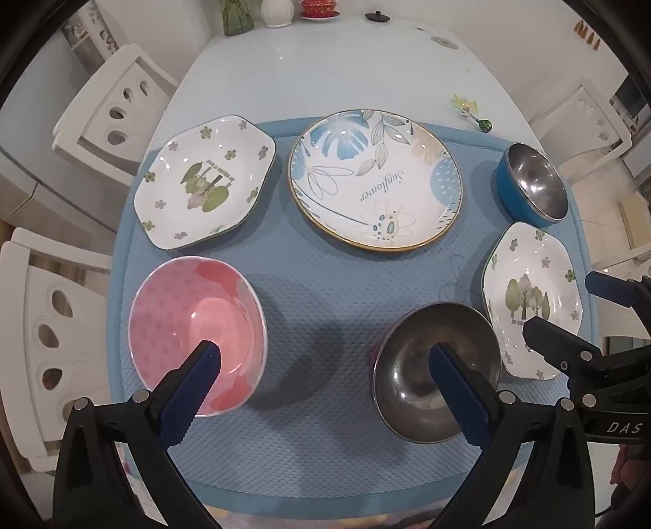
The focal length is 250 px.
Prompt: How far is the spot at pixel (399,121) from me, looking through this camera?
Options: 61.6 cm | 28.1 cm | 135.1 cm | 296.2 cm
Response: 28.1 cm

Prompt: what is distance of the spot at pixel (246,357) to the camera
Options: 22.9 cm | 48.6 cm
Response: 22.9 cm

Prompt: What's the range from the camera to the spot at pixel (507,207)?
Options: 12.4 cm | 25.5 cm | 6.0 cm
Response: 25.5 cm

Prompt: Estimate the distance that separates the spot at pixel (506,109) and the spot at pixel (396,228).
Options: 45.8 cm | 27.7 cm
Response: 45.8 cm

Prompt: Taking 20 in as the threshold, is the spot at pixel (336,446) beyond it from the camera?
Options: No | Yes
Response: No

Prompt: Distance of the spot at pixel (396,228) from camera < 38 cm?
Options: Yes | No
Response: Yes

